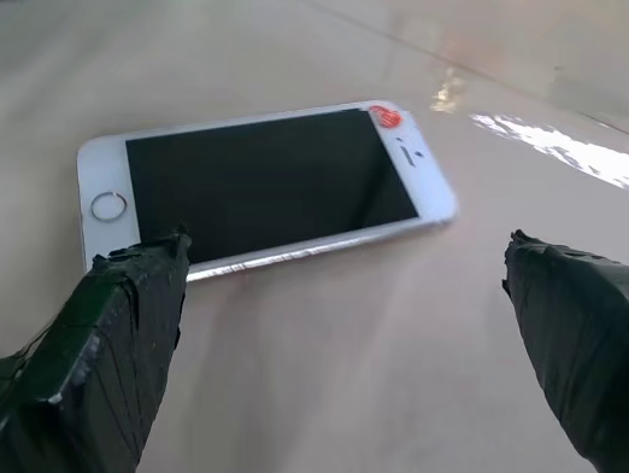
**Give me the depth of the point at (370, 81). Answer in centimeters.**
20.2 centimeters.

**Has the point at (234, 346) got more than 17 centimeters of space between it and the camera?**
Nope.

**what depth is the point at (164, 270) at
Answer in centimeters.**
8.6 centimeters.

